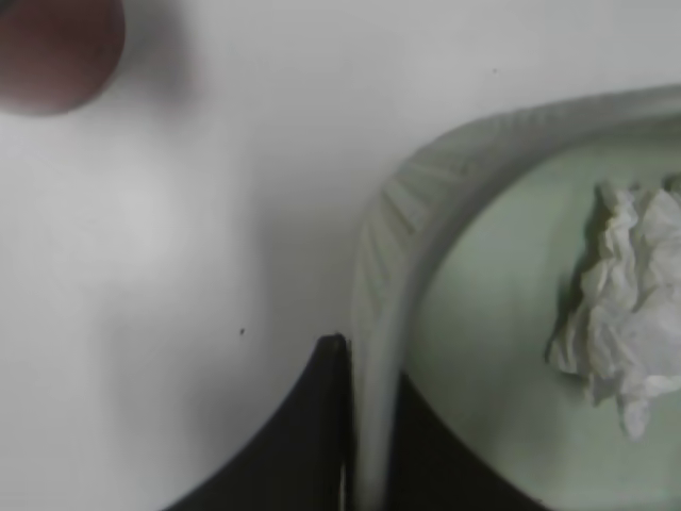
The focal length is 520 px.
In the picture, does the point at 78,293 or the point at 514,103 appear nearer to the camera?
the point at 78,293

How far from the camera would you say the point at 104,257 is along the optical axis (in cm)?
17.0

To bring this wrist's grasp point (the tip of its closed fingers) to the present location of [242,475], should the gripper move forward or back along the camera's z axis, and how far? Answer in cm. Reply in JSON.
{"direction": "back", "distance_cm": 5.2}

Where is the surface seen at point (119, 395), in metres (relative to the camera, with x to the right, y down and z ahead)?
(-0.075, 0.051, 0.175)

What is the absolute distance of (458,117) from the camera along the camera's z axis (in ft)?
0.620

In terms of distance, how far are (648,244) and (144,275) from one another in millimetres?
167

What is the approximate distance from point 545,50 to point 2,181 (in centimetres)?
18.8

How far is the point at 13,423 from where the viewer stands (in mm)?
169

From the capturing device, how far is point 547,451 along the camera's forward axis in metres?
0.187

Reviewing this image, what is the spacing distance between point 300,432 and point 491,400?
0.396 feet

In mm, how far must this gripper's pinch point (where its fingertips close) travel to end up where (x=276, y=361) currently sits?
70

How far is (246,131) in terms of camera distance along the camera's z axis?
174 millimetres

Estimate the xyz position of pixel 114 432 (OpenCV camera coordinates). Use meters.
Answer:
(-0.077, 0.064, 0.176)

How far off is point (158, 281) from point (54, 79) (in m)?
0.067

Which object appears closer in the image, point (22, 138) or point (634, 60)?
point (22, 138)

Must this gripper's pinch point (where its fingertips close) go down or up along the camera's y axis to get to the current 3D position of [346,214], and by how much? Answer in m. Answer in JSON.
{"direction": "up", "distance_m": 0.042}

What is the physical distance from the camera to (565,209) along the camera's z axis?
0.581 ft

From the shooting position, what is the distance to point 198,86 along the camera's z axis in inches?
6.69

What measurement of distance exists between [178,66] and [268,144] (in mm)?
37

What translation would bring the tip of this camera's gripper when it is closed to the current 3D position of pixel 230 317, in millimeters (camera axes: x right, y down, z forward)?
(-41, -6, 59)

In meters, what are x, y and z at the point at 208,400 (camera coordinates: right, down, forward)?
(-0.047, 0.055, 0.181)

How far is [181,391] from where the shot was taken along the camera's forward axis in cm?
17.9

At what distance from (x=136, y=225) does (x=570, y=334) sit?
15.1 cm

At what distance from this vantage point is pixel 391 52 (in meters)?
0.181

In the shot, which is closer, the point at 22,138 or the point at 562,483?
the point at 22,138
